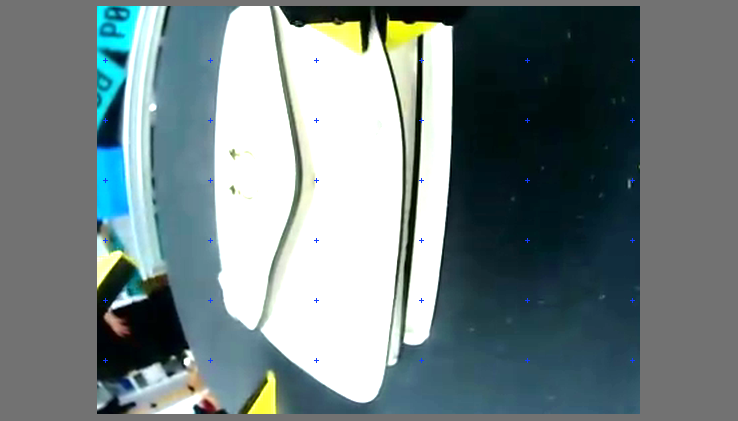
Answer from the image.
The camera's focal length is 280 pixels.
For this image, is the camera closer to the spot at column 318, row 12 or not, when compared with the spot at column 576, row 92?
yep
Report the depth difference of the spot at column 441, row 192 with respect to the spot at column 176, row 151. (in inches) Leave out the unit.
-6.3
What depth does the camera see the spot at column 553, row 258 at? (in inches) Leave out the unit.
4.4
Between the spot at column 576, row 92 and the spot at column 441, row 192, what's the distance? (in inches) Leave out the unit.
3.2
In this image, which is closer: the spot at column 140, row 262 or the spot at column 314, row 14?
spot at column 314, row 14
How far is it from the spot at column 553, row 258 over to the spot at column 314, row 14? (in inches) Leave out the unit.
5.4
